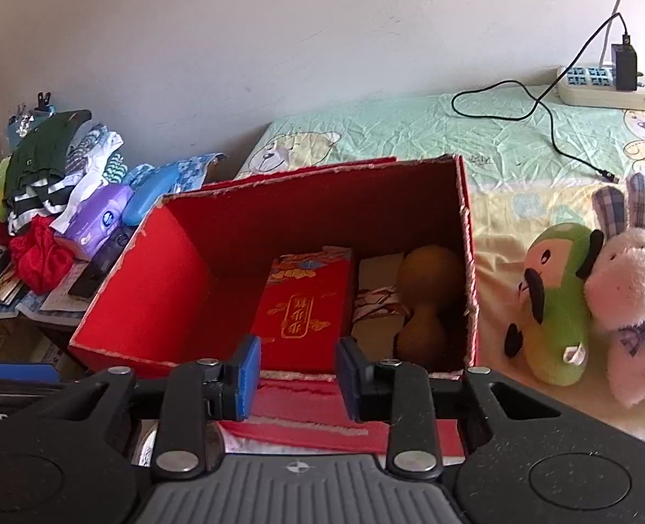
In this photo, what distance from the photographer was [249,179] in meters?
0.355

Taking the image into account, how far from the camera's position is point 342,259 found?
1.206 feet

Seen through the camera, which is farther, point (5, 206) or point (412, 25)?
point (5, 206)

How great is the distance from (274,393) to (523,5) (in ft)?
2.121

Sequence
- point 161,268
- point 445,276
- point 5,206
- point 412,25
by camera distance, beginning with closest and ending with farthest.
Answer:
point 445,276
point 161,268
point 412,25
point 5,206

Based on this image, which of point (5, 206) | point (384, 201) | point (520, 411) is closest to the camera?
point (520, 411)

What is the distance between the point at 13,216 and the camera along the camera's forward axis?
2.210 ft

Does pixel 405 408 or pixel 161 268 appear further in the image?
pixel 161 268

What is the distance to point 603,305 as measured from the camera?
21.7 cm

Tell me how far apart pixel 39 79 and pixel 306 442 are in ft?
3.432

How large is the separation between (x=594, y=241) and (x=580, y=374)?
9.6cm

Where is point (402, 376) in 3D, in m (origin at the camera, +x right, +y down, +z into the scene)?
(0.019, 0.028, 0.094)

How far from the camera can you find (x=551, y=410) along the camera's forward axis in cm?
6.8

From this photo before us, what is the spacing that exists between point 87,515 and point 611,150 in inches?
23.17

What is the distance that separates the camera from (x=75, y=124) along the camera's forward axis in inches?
26.55

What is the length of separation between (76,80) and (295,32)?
555mm

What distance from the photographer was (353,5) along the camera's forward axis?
0.561 metres

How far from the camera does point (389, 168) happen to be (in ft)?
1.025

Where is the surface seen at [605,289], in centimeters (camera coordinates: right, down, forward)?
(18.3, 2.0, 21.5)

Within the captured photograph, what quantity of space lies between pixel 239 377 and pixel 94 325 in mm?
253

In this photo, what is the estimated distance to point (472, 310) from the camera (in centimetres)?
19.7

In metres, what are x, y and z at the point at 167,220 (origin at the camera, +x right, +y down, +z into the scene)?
(-0.158, -0.042, 0.390)

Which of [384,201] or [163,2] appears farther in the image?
[163,2]
